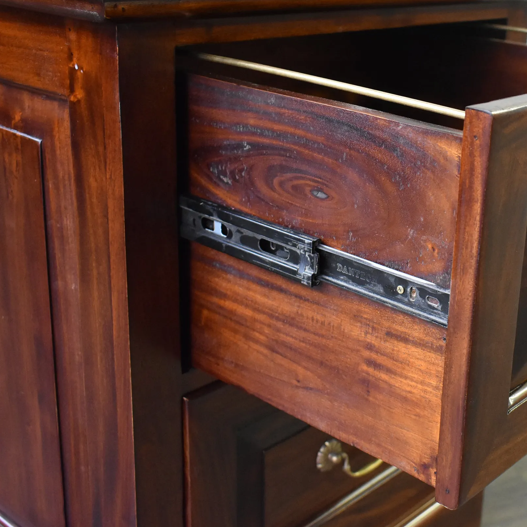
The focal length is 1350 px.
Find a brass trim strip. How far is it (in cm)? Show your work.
Pixel: (335, 84)
Edges: (195, 52), (463, 113)
Apparent size = sqrt((463 - 195)^2 + (113 - 52)^2) = 275 px
True size: about 22.4 cm
Depth = focal length * true size / apparent size = 1350 * 22.4 / 275 = 110.0 cm
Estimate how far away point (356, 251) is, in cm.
112.6
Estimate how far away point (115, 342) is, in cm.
125.5
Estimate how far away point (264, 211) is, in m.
1.187
